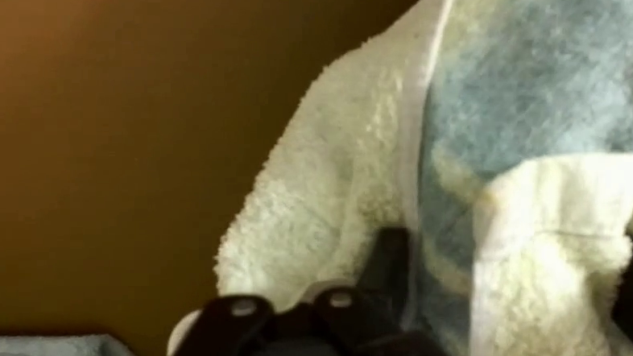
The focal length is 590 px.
When the surface at (174, 233) and the surface at (299, 335) are compared by camera distance, the farther is the surface at (174, 233).
The picture puts the surface at (17, 300) at a depth of 44.2 cm.
The surface at (270, 9) lies at roughly 38.0 cm from the camera.
The depth of the surface at (192, 184) is 40.8 cm.
